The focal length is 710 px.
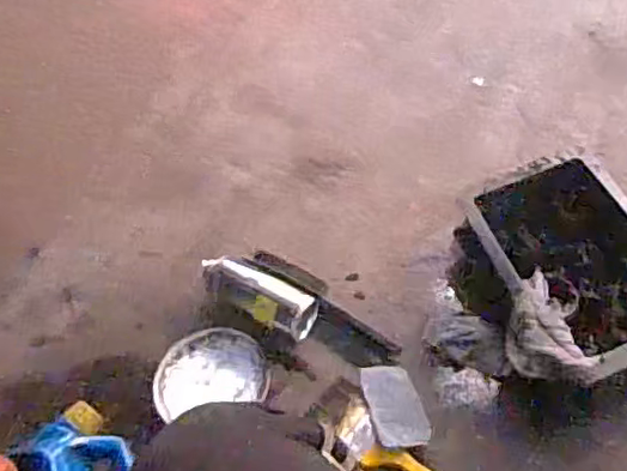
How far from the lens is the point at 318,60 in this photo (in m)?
1.340

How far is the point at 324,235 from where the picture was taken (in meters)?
1.130

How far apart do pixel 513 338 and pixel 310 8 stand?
83.7 cm

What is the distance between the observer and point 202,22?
1429 millimetres

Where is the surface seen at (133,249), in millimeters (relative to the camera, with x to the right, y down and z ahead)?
(-277, 21, 1143)

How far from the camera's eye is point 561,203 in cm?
99.9

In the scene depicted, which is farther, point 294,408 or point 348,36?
point 348,36

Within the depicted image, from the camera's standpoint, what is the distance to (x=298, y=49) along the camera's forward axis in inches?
53.52

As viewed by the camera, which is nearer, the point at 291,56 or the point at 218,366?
the point at 218,366

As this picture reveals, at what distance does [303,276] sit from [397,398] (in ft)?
0.777

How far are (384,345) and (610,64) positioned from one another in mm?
677

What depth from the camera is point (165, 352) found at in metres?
1.031

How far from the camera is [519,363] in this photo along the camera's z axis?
85.9cm

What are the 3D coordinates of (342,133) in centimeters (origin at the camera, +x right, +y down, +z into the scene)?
(5.2, -17.7, 123.5)

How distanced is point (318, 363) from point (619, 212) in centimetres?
46.4

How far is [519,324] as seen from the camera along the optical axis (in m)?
0.867

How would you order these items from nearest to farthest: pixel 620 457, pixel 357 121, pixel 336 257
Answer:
pixel 620 457
pixel 336 257
pixel 357 121

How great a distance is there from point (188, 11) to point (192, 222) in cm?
52.4

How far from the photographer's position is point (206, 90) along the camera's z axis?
1.311 m

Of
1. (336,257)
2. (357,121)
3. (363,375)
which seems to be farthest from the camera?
(357,121)

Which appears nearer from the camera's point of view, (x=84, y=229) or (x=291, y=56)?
(x=84, y=229)

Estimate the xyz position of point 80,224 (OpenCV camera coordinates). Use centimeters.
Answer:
(-36.2, -1.8, 116.1)

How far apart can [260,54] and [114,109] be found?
0.937 feet
